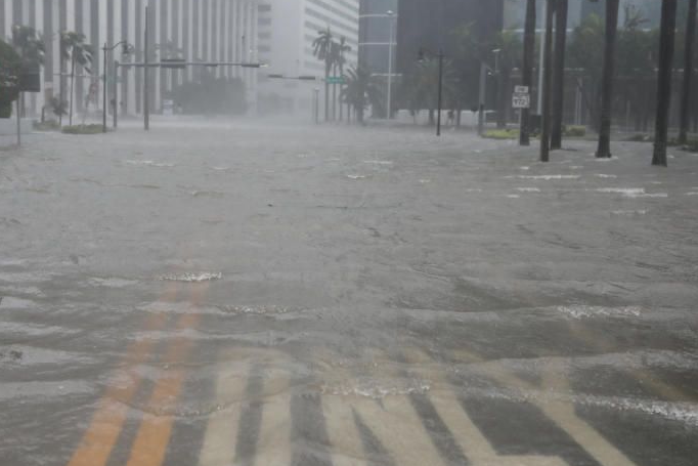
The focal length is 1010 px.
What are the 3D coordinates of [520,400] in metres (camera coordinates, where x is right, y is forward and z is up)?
(1.01, 6.00, -0.99)

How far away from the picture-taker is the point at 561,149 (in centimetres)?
4632

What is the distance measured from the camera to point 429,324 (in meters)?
8.14

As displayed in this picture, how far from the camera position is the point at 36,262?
35.9 ft

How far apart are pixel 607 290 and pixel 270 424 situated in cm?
537

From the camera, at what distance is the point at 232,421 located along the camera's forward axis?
17.8 feet

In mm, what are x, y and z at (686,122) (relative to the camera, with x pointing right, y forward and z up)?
(16592, 50604, 5452)

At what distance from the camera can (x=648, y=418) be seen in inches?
226

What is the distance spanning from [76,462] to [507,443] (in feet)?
7.06

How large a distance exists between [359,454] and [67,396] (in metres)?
1.94

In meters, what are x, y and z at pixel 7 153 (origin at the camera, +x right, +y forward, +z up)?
(-12.19, 35.38, 2.85)

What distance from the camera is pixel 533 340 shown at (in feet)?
25.1

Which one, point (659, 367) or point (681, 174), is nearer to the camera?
point (659, 367)

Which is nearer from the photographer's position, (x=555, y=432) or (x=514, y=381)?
(x=555, y=432)

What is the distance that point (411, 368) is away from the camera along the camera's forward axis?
6.70 m

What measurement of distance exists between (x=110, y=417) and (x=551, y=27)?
33.2 metres

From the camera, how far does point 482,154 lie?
4131 centimetres

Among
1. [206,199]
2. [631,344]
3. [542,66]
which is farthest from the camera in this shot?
[542,66]

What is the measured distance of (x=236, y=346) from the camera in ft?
23.7

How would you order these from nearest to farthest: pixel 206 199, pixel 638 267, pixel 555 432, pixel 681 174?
pixel 555 432 < pixel 638 267 < pixel 206 199 < pixel 681 174

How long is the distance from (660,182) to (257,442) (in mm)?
22068

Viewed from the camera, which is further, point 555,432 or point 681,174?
point 681,174

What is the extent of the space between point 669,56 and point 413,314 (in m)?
27.7
